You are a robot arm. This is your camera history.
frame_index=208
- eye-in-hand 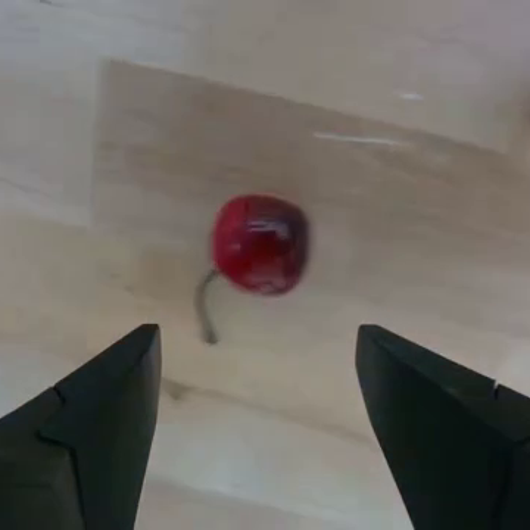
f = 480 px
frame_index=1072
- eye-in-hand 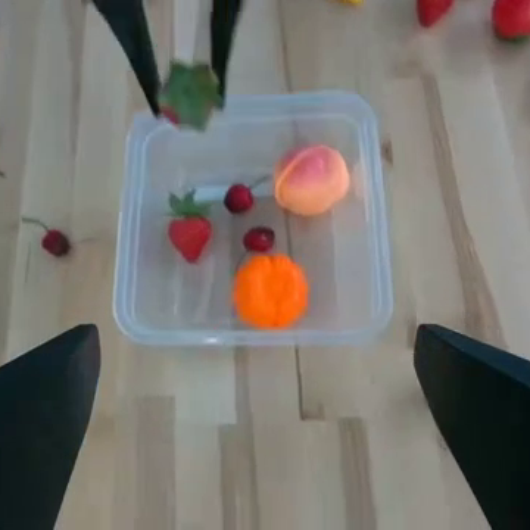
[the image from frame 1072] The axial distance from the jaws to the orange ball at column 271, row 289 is 7.7 inches.
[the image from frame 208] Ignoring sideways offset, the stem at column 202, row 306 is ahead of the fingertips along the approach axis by 0.9 inches.
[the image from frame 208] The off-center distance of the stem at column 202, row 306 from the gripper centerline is 0.7 inches to the left.
